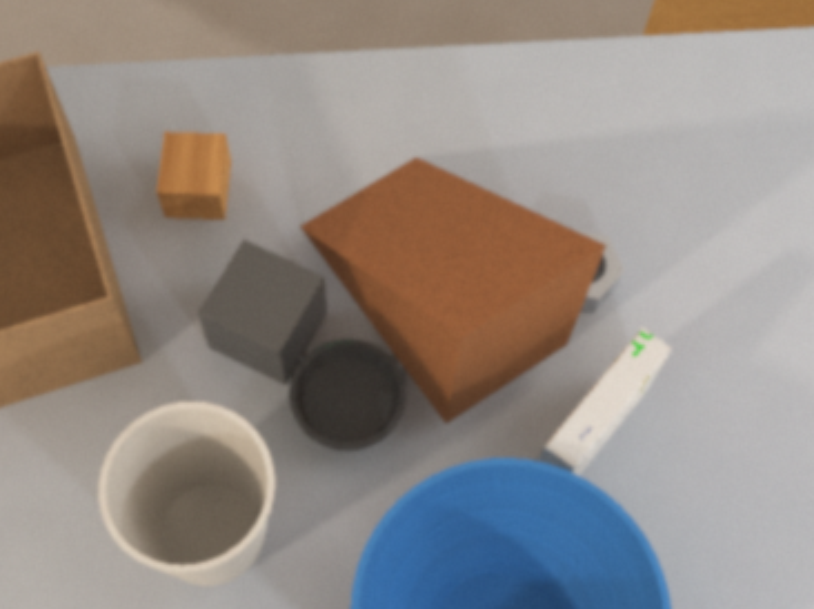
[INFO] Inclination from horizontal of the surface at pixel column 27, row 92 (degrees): 90
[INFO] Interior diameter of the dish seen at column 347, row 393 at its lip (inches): 2
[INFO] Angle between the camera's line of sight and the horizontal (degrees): 66
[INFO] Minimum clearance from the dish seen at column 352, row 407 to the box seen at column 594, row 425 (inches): 3
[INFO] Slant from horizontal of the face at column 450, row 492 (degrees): 71
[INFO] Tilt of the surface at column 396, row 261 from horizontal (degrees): 40
